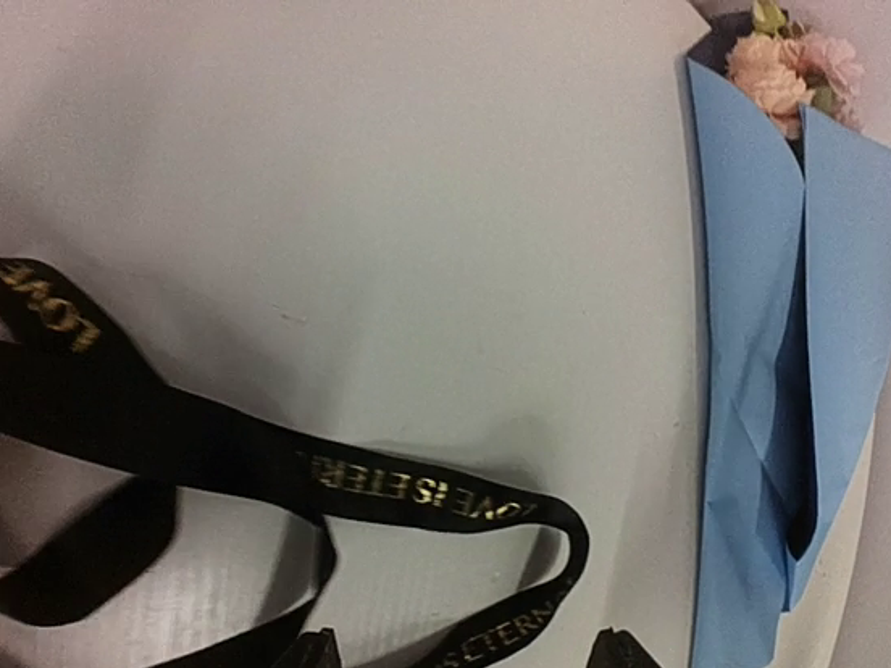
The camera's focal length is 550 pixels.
(1) Which horizontal side of the robot's hand does the ribbon seen at (381,481) occupy in the photo?
Solution: left
(2) Which direction in the image, down or up, should the ribbon seen at (381,481) be moved toward the flowers seen at (785,68)?
Solution: up
(3) gripper right or left of the flowers seen at (785,68)?
Solution: left
(4) Which is it for the flowers seen at (785,68) to reach the ribbon seen at (381,481): farther from the camera, or closer to it?
Solution: closer
